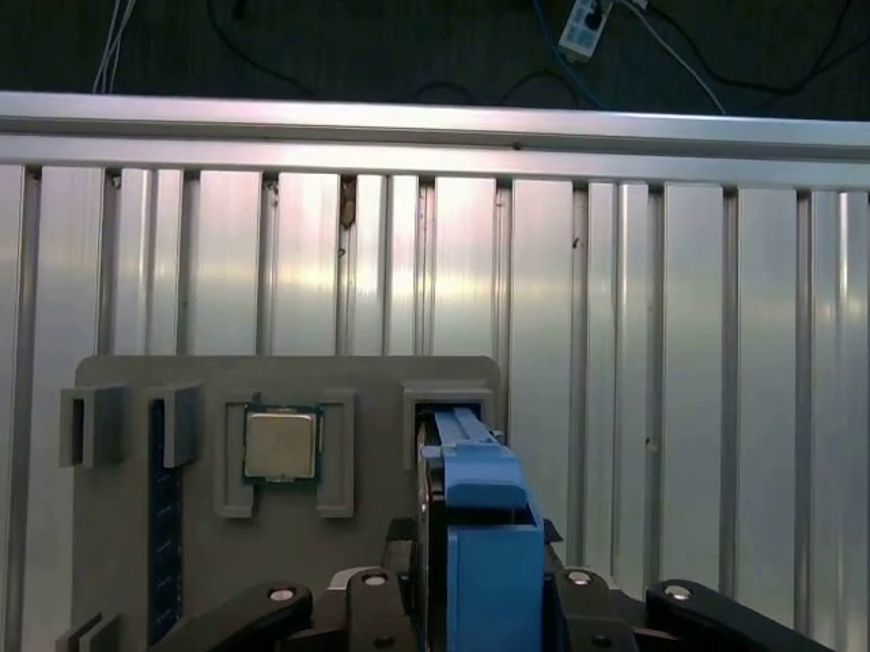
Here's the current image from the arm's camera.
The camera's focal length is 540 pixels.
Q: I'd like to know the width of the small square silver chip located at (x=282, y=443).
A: 3.3 cm
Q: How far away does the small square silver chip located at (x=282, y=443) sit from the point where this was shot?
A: 24.9 cm
